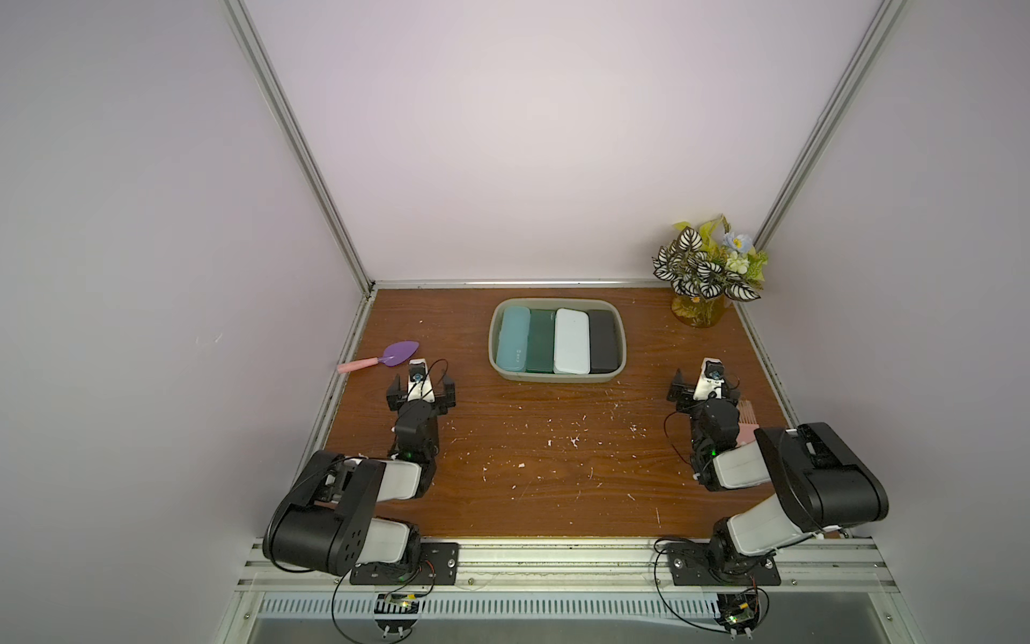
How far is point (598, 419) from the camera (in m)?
0.947
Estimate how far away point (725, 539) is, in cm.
66.7
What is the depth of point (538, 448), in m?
0.901
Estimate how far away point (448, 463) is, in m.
0.883
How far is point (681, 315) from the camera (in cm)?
113.2
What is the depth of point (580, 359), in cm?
98.9
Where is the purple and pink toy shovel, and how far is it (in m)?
(398, 352), 1.078 m
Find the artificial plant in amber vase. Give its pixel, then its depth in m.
(706, 266), 0.888 m
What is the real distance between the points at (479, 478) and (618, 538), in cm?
31.1
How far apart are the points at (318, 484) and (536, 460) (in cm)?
51.1
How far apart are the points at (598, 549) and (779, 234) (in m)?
0.927
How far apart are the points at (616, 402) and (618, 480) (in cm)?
18.9
